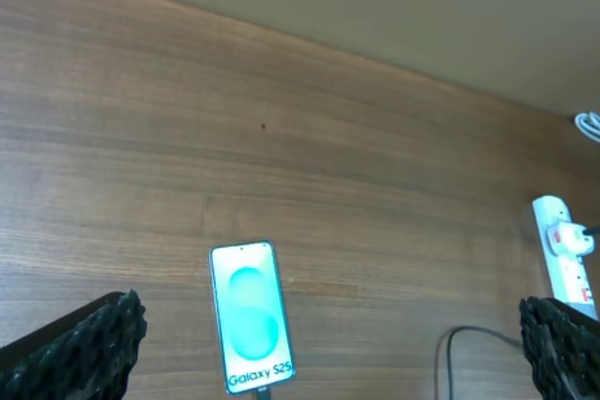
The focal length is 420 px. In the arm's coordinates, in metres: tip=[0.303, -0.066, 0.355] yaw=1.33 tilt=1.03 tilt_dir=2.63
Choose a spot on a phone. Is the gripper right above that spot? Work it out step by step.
Phone: pixel (255, 342)
Going straight down, the gripper lands at: (175, 380)
Error right in the image: about 0.069 m
Error up in the image: about 0.038 m
Image right, in the arm's axes = (cos(yaw), sin(yaw)) = (cos(1.33), sin(1.33)) = (0.238, 0.971)
Image up, in the arm's axes = (-sin(yaw), cos(yaw)) = (-0.971, 0.238)
Move = error right * image right + error up * image up = 0.069 * (0.238, 0.971) + 0.038 * (-0.971, 0.238) = (-0.020, 0.076) m
Goal = tip + move = (0.303, -0.066) + (-0.020, 0.076) = (0.283, 0.010) m
Length of the move = sqrt((-0.020)^2 + 0.076^2) = 0.079 m
Lined up (within 0.02 m)? 0.079 >= 0.02, so no
